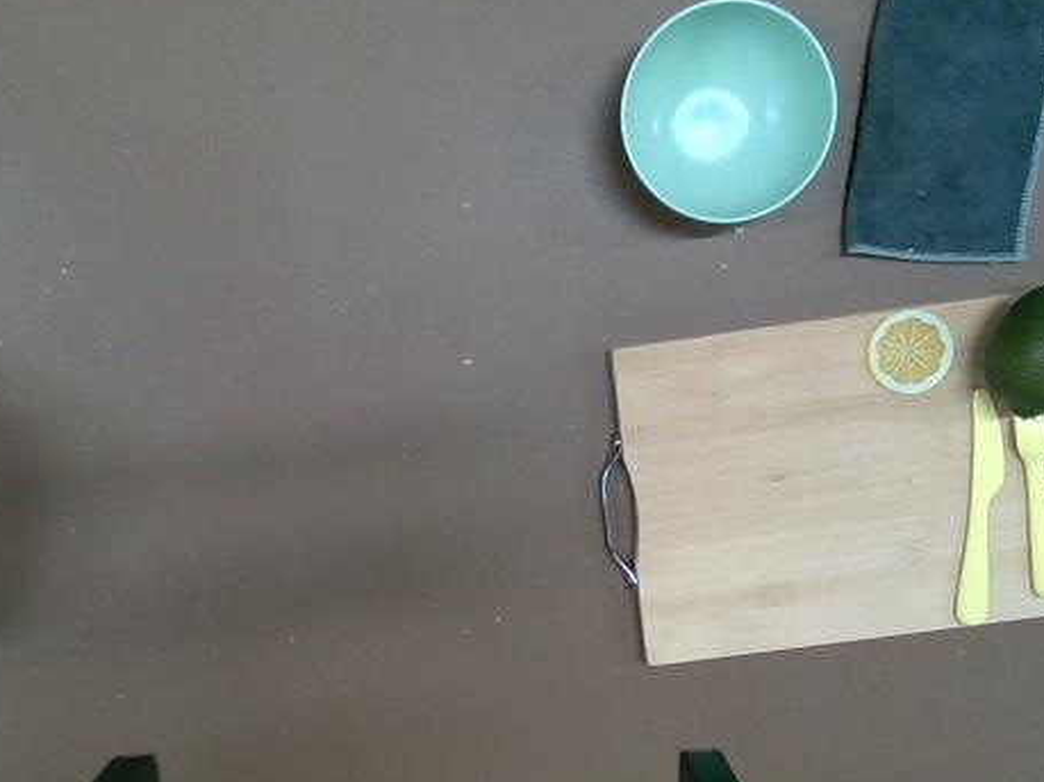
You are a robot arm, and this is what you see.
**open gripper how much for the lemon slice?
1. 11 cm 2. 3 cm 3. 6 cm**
3

